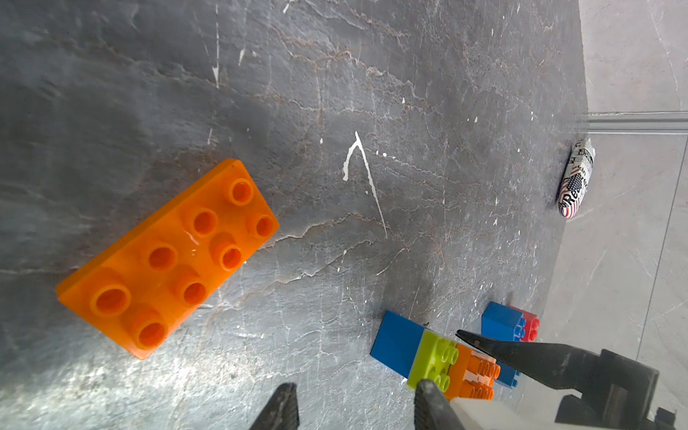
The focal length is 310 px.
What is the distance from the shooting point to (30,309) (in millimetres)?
88

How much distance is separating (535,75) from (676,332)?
25.20 inches

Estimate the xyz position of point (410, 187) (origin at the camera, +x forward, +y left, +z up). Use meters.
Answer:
(0.214, -0.046, 0.017)

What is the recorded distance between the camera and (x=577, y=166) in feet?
1.909

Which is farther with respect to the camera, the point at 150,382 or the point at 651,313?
the point at 651,313

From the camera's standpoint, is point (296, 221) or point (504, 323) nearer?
point (296, 221)

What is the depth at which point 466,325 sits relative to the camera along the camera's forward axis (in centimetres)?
34.3

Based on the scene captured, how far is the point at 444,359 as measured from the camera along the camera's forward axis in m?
0.177

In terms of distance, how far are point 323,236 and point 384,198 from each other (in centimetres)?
5.1

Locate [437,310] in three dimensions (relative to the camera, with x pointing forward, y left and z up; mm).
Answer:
(280, -86, -82)

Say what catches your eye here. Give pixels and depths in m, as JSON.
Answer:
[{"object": "can", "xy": [576, 177], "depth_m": 0.570}]

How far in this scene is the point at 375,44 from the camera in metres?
0.168

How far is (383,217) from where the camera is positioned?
0.197 meters

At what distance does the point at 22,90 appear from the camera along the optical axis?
0.082 meters

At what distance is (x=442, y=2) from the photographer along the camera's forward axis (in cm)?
20.6

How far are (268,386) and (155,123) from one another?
12.0 centimetres

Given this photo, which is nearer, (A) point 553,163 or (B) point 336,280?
(B) point 336,280

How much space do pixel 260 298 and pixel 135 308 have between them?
52 mm
